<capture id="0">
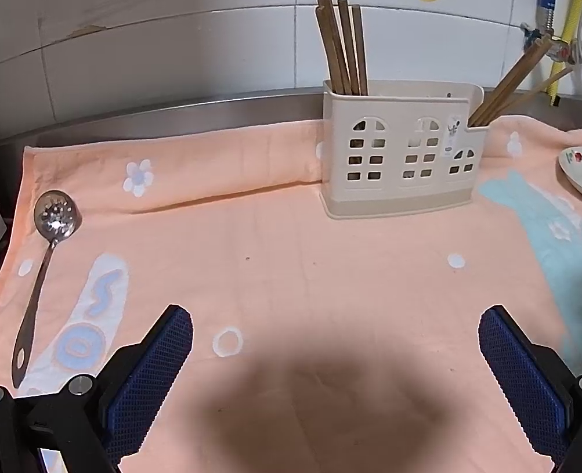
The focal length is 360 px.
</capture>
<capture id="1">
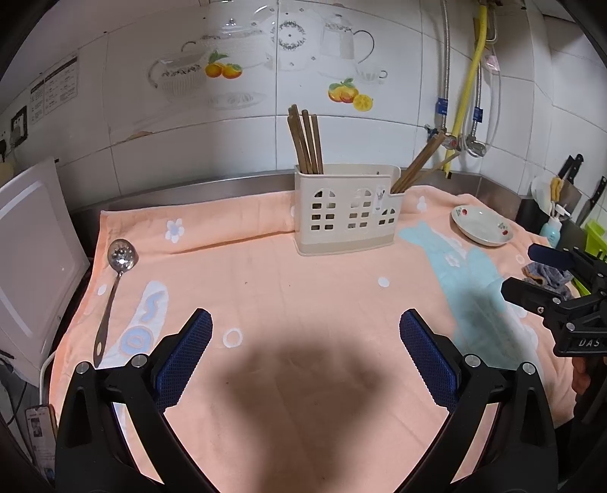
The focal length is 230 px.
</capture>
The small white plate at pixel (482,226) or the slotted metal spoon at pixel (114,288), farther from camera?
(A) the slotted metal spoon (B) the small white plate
B
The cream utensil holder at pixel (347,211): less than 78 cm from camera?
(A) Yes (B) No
A
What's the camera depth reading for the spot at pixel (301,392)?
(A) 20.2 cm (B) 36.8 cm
A
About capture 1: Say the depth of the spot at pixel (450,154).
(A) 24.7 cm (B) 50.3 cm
B
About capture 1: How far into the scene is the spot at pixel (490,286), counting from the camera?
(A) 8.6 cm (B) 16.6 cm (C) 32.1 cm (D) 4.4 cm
C
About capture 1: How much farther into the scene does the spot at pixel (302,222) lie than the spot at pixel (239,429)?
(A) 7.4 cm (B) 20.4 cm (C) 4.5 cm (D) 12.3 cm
B
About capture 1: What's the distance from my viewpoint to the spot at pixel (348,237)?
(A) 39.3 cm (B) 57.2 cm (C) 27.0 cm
A
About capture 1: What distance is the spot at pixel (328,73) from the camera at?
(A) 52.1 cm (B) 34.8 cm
B
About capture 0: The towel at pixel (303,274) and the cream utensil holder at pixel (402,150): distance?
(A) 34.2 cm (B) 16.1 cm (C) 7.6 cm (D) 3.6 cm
B
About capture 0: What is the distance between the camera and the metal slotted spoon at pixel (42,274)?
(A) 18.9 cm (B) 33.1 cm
B
